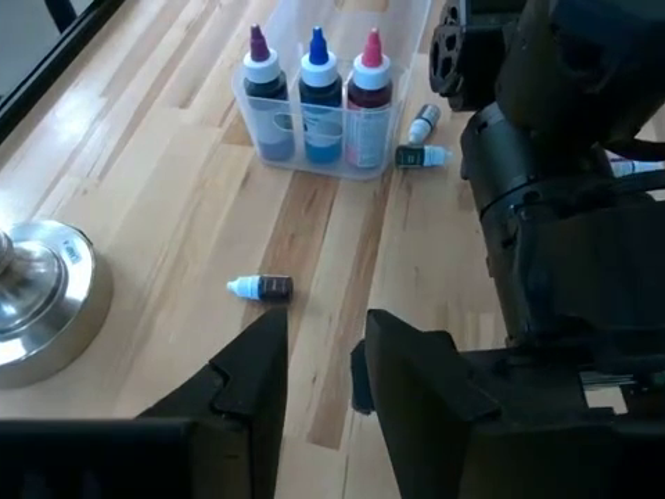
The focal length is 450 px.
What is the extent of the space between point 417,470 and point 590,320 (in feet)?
0.292

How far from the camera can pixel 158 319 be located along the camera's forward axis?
1.073 feet

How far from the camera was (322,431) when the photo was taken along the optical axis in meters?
0.282

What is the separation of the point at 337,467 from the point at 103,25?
0.608 m

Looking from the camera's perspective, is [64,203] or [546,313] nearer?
[546,313]

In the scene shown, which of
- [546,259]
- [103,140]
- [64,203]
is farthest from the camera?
[103,140]

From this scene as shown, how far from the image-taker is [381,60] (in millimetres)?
330

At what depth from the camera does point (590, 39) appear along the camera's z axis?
5.44 inches

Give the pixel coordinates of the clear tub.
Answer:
[323, 112]

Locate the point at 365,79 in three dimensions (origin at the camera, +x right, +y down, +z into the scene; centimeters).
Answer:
(2.3, -12.4, 33.1)

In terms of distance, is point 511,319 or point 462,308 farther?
point 462,308

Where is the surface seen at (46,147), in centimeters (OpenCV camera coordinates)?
(-29.6, -10.6, 43.9)

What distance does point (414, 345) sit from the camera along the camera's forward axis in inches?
3.36

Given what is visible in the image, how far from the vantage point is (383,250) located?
0.359 m

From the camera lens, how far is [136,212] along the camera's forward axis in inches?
15.23

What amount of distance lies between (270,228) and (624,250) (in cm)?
27.7

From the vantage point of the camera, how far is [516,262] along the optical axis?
165 mm

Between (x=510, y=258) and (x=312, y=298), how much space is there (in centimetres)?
18.5
